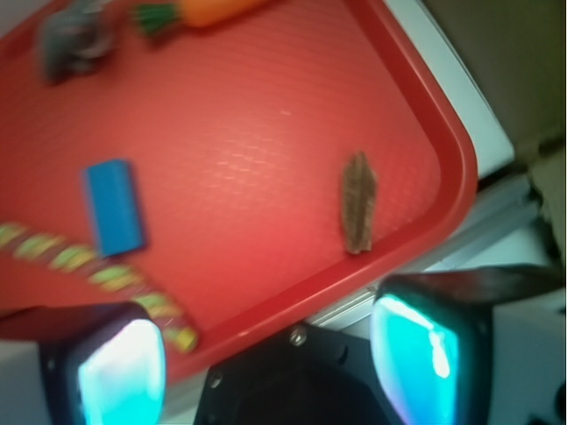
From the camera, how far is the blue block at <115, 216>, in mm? 191
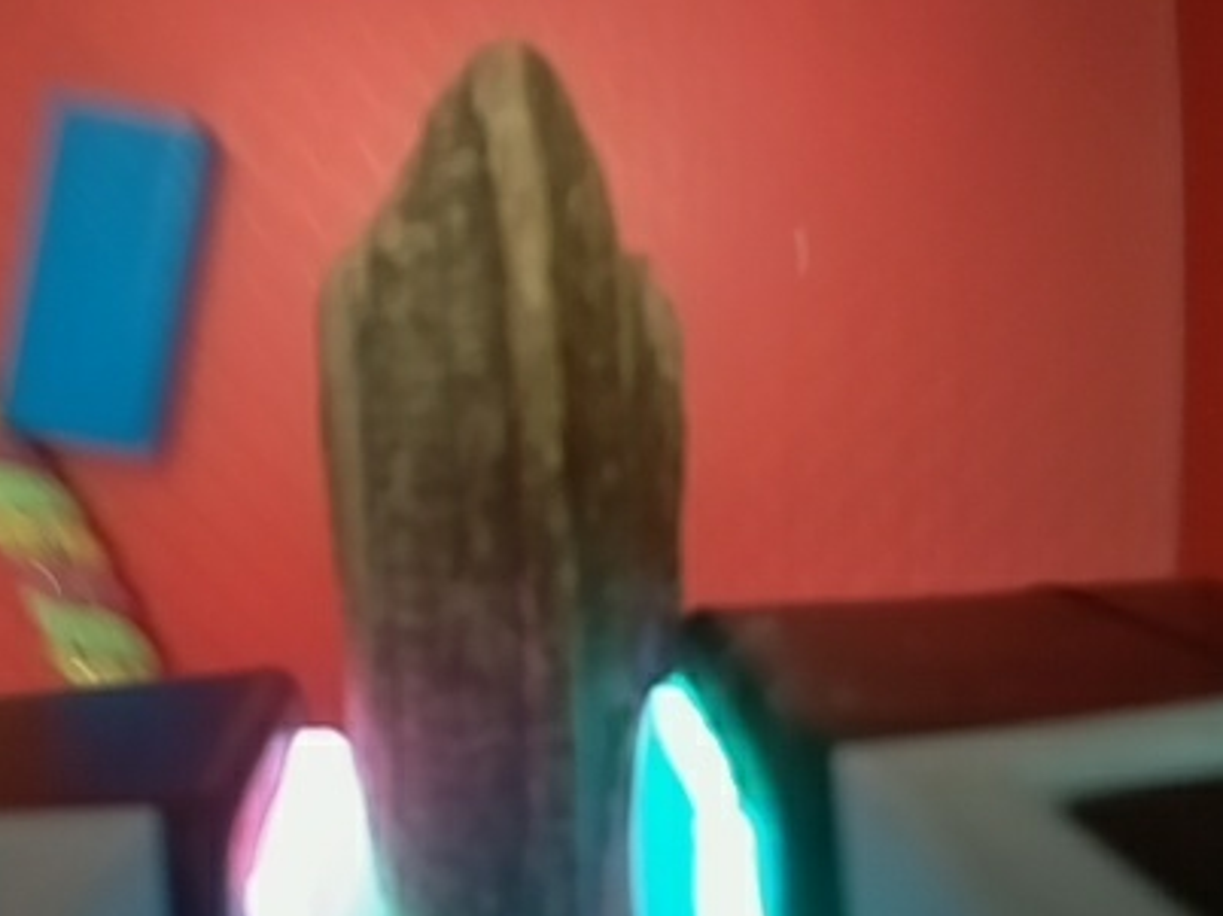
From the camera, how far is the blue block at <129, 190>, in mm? 182
